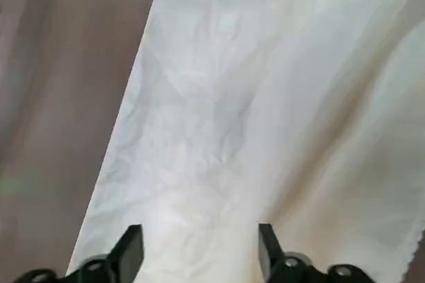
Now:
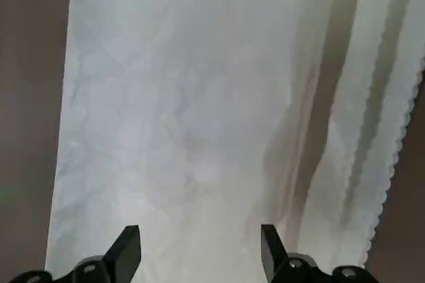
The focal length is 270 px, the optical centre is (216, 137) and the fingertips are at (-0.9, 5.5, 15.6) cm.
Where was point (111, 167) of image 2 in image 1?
[154, 183]
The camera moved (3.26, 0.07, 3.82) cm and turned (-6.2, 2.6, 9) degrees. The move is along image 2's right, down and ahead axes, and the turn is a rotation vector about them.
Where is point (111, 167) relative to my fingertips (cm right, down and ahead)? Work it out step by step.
Same point in image 1: (154, 183)
Lens distortion: small
With the camera's turn undone = (154, 183) rotated by (6.2, -2.6, -9) degrees = (148, 164)
Disparity in x = 148 - 111 = 37 px
Pixels from centre = 148 - 216 = -68 px
Depth = (focal length * move right - pixels from centre * move ahead) / disparity = (270 * 3.26 - (-68) * 3.82) / 37 = (880.2 - (-259.76)) / 37 = 1139.96 / 37 = 30.8 cm
Right of the camera = (x - centre x) * depth / focal length = (111 - 216) * 30.8 / 270 = -12.0 cm
Down from the camera = (y - centre y) * depth / focal length = (167 - 137) * 30.8 / 270 = 3.4 cm
From the fingertips = (right, down, depth) - fingertips = (-12.0, 3.4, 30.8) - (-0.9, 5.5, 15.6) = (-11.1, -2.1, 15.2) cm
Would the fingertips close on that exact spot? no
